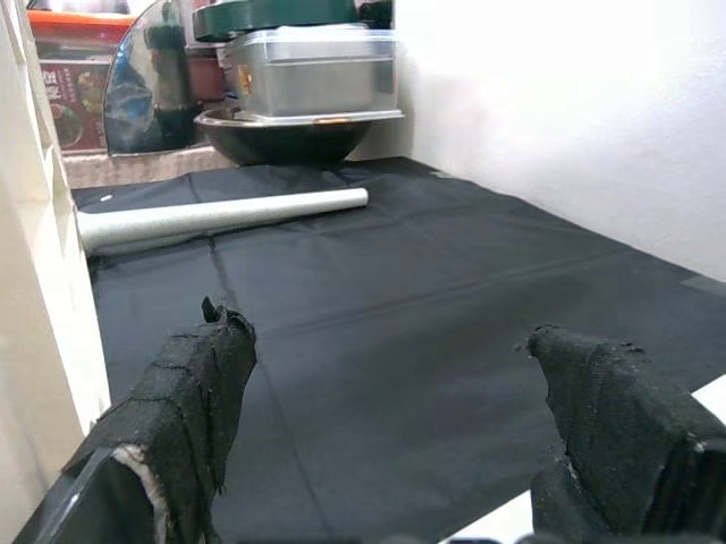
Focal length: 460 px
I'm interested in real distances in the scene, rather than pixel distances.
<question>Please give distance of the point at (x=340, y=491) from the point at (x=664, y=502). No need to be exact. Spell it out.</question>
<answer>seven inches</answer>
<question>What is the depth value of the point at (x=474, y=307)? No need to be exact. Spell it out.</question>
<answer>sixteen inches</answer>
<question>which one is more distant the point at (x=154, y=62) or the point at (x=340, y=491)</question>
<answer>the point at (x=154, y=62)</answer>
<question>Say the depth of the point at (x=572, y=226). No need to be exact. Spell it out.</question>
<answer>twenty-four inches</answer>
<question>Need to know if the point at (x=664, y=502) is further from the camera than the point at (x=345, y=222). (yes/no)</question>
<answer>no</answer>
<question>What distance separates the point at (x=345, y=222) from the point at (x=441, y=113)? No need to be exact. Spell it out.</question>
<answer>thirteen inches</answer>
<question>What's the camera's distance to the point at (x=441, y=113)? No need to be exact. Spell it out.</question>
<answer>thirty-two inches</answer>
